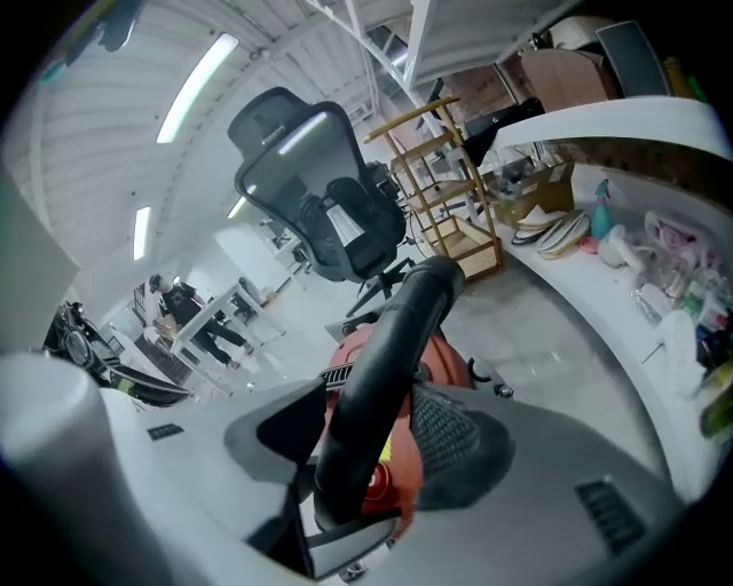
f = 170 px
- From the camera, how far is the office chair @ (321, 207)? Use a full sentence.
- From where the picture was taken, the office chair @ (321, 207) is about 60.3 cm away.
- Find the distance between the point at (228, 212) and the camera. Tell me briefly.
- The point at (228, 212) is at a depth of 354.3 cm.
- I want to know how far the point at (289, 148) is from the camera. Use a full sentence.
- The picture puts the point at (289, 148) at a depth of 45.4 cm.
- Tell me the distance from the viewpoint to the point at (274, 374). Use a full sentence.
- The point at (274, 374) lies at roughly 126.6 cm from the camera.
